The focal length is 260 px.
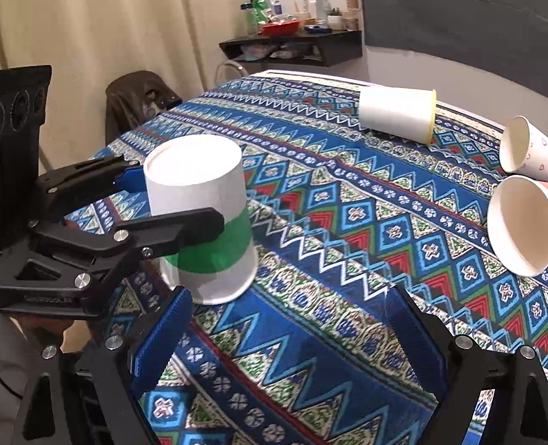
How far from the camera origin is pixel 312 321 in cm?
15.2

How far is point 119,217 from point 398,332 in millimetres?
283

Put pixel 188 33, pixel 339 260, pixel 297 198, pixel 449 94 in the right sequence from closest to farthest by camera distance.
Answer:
pixel 339 260 → pixel 297 198 → pixel 449 94 → pixel 188 33

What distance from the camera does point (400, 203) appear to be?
0.210 metres

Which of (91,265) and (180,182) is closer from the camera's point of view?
(91,265)

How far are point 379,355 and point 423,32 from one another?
44.16 inches

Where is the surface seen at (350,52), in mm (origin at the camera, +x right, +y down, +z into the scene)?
(323, -728, 906)

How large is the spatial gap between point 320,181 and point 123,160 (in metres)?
0.176

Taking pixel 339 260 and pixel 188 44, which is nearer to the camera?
pixel 339 260

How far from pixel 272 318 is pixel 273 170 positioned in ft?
0.526

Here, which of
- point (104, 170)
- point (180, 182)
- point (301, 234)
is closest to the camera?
point (180, 182)

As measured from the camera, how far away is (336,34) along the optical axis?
0.811 metres

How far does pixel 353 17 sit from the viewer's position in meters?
0.837

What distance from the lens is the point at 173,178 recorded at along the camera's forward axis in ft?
0.394

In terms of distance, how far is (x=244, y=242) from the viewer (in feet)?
0.515

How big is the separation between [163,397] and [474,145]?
16.92 inches

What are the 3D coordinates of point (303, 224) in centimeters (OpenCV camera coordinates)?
(2.4, 0.2, 20.9)

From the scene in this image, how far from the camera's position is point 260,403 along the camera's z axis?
0.119 metres

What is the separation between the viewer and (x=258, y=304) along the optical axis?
16.6cm

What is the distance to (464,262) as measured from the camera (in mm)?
158

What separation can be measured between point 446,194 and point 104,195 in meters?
0.287

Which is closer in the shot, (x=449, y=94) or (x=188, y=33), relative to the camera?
(x=449, y=94)

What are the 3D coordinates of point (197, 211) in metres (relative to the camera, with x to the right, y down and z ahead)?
(-0.035, -0.005, 0.117)
